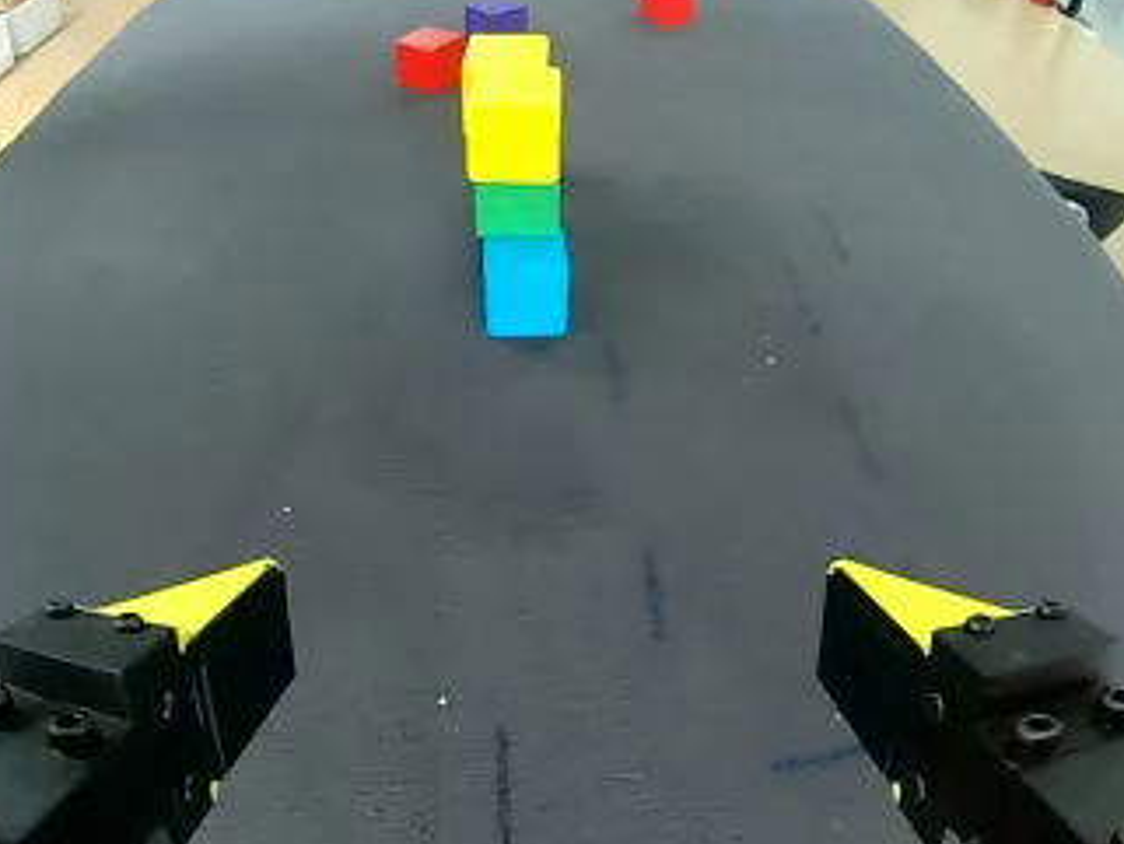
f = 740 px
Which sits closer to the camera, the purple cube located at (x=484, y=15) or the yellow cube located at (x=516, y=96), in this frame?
Should be the yellow cube.
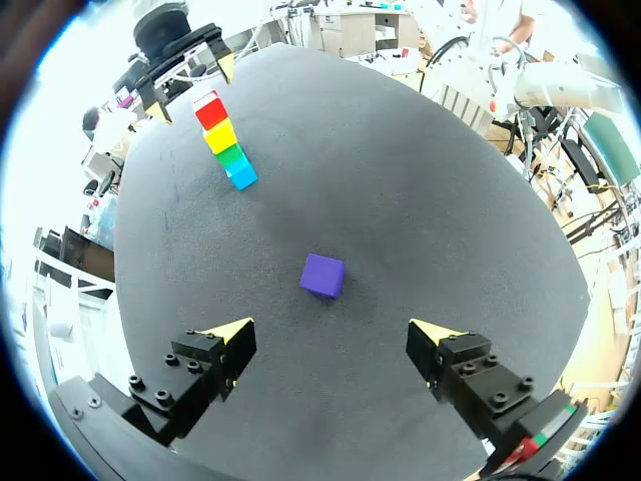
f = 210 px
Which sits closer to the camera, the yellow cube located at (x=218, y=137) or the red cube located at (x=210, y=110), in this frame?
Should be the red cube.
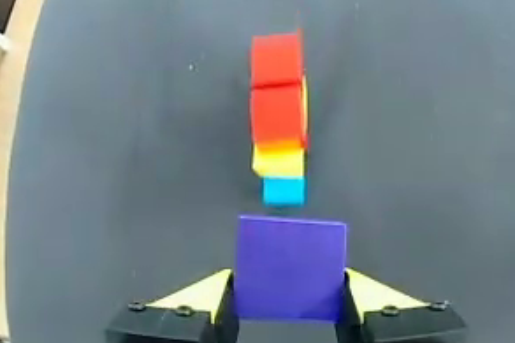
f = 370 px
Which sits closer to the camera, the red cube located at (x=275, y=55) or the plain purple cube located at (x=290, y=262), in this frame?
Should be the plain purple cube.
